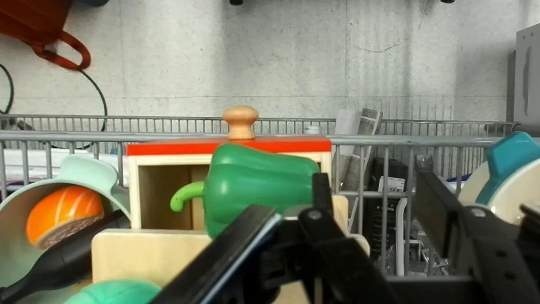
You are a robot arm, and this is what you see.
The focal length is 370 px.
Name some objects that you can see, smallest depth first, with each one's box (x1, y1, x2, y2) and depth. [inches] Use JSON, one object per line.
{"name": "green toy bell pepper", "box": [170, 144, 319, 238], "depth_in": 6.7}
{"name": "wooden box", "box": [126, 107, 331, 230], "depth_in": 8.9}
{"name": "orange toy", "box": [26, 186, 104, 250], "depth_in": 10.4}

